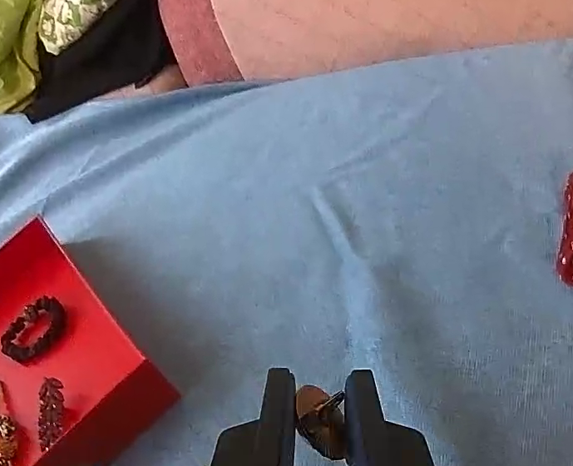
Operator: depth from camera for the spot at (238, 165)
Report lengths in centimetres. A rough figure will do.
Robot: About 40 cm.
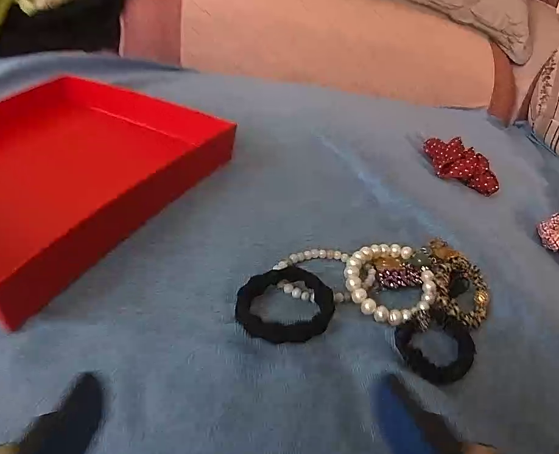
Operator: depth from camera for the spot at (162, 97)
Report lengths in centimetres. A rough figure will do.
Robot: About 42 cm.
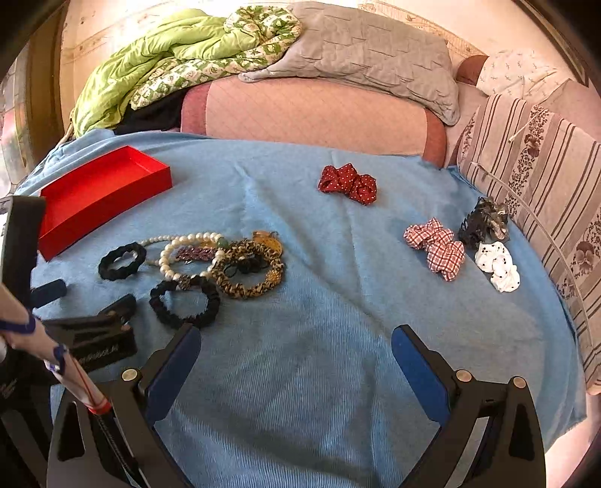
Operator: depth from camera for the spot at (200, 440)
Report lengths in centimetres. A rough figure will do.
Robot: About 9 cm.
